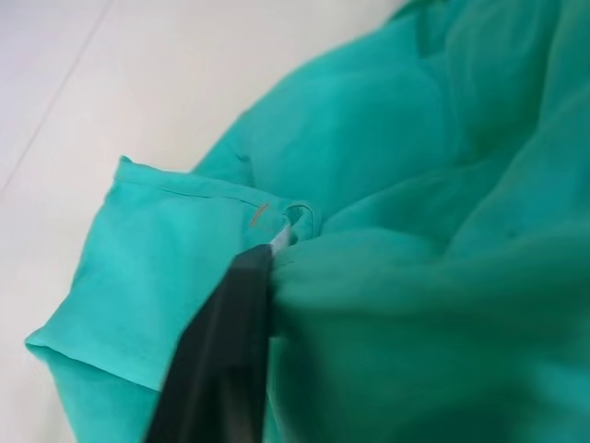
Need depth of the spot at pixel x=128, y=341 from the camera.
0.122 metres.
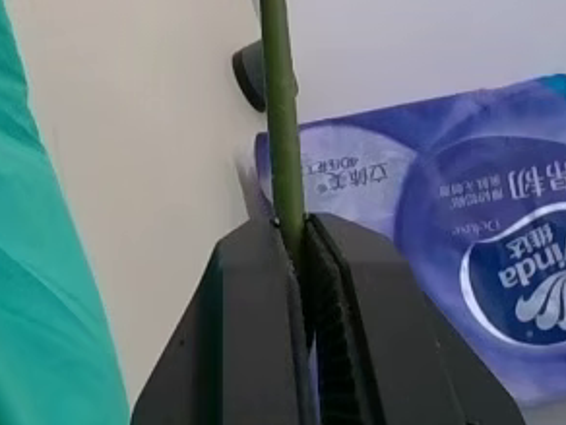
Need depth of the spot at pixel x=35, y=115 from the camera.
0.385 metres.
